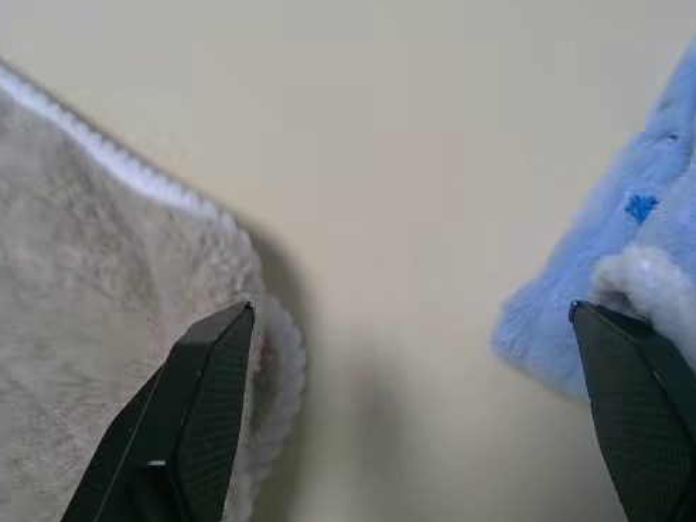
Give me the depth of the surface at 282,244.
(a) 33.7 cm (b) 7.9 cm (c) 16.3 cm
(c) 16.3 cm
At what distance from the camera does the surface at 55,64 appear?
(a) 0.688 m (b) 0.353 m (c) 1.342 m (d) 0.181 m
(d) 0.181 m
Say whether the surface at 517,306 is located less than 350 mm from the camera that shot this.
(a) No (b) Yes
(b) Yes
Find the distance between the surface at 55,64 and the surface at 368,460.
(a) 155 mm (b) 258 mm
(a) 155 mm
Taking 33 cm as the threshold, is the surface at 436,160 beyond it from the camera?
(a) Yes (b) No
(b) No
